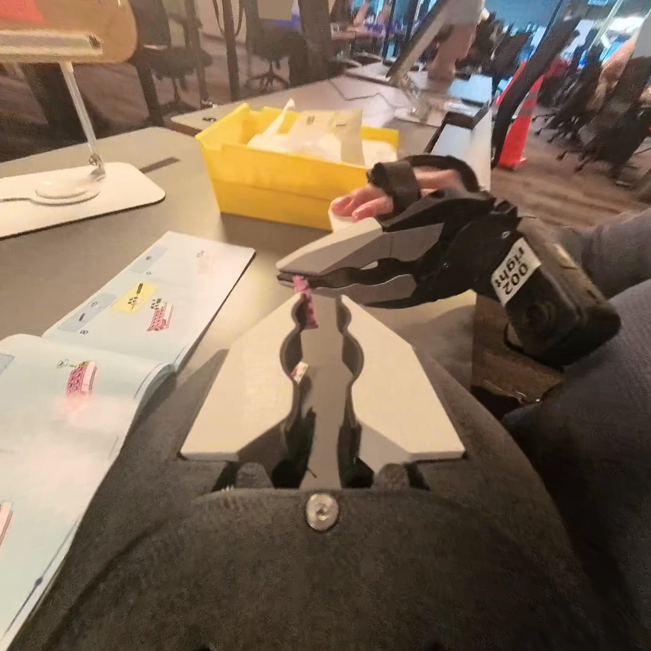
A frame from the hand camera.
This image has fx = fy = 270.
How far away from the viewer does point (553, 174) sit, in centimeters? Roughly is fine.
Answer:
Approximately 307 centimeters.
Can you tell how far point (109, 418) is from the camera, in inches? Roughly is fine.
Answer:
Approximately 8 inches.
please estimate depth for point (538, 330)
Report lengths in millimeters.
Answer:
Approximately 160 millimeters.
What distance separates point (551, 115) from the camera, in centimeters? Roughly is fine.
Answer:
Approximately 409 centimeters.
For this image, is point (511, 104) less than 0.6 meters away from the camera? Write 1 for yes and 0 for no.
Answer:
0
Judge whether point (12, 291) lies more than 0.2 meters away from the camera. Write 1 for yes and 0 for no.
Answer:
1
